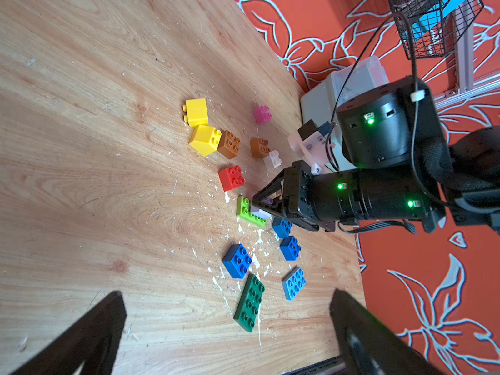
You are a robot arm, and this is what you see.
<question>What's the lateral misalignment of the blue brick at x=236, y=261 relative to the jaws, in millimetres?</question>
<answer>15 millimetres to the right</answer>
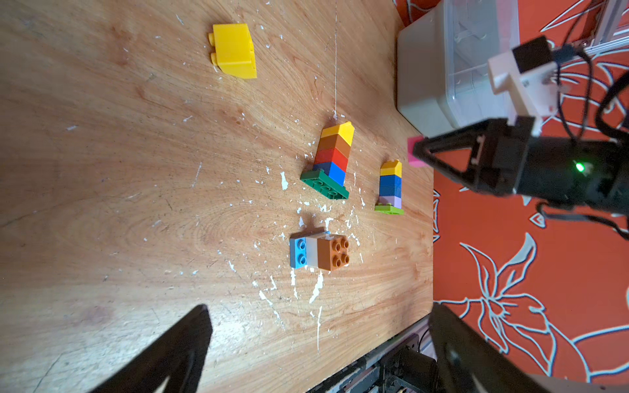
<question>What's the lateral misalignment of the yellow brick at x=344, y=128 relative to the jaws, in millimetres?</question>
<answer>36 millimetres to the right</answer>
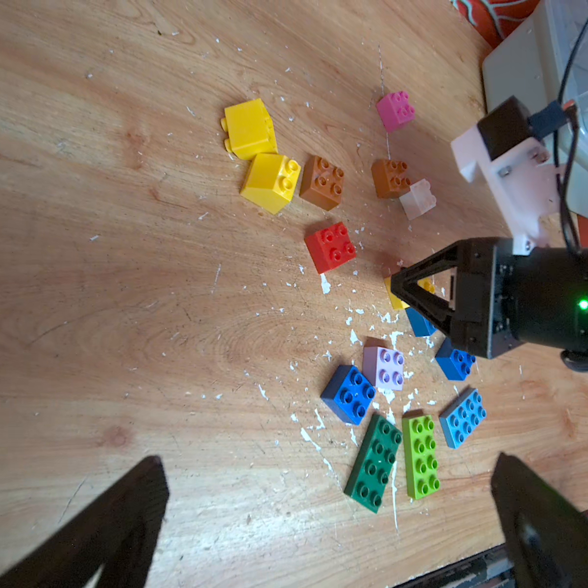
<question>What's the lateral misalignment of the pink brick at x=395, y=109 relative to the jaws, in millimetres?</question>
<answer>76 millimetres to the right</answer>
